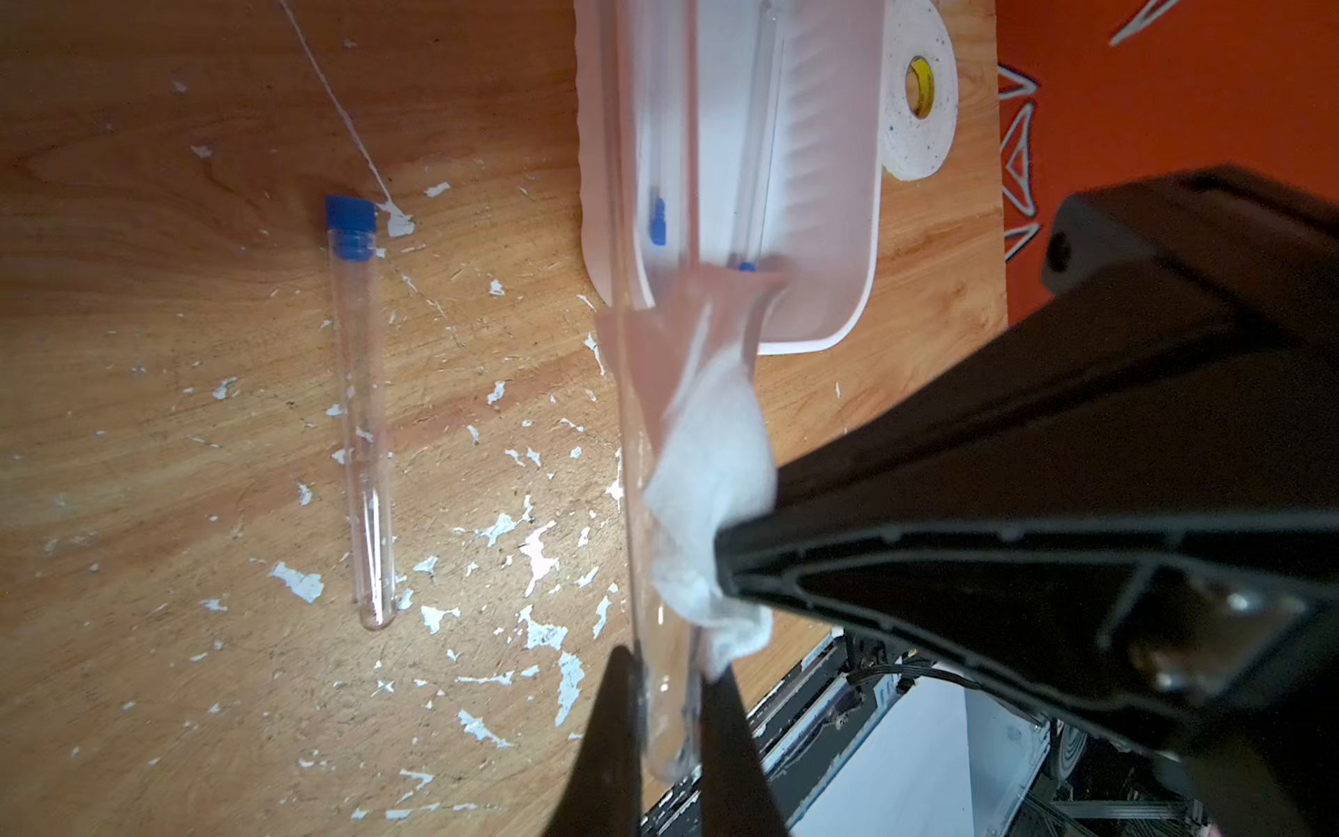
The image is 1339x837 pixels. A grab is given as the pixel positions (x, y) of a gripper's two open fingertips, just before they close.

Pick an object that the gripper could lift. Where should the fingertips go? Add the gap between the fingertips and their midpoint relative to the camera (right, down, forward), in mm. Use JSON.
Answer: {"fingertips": [[291, 227], [405, 240]], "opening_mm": 36, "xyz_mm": [-125, -61, 180]}

